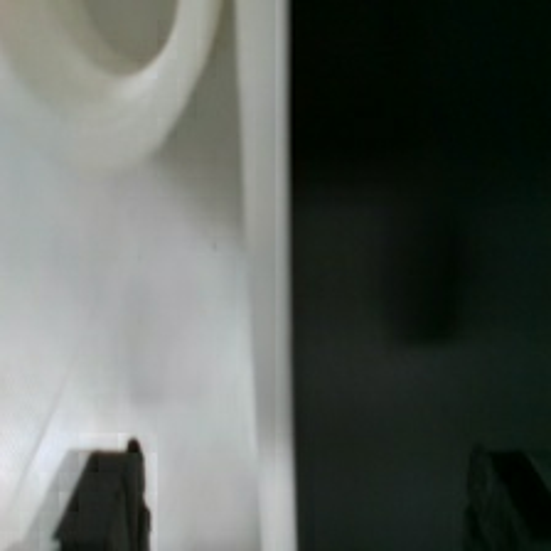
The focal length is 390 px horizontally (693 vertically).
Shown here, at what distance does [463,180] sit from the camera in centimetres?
8.8

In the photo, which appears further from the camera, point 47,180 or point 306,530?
point 306,530

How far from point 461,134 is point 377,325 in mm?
31

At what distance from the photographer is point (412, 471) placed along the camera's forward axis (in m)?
0.11

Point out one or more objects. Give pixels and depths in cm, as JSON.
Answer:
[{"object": "round socket", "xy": [124, 62], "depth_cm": 7.8}]

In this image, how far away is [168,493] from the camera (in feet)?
0.34

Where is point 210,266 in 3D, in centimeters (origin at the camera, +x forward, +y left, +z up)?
(8.8, 1.6, 0.1)

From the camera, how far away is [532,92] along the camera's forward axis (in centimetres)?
8.4

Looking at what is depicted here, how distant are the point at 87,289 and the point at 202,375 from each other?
2.8 cm

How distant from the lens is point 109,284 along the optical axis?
0.289 feet

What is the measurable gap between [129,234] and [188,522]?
0.05 meters

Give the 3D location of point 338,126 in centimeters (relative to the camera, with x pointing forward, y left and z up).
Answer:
(8.4, -1.3, 1.8)

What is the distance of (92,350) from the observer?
92 millimetres

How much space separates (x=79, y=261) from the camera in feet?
0.28

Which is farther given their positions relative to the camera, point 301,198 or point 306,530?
point 306,530

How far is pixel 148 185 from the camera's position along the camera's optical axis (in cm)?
8.3

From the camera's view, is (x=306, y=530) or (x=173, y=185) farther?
(x=306, y=530)

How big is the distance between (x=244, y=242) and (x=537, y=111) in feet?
0.22
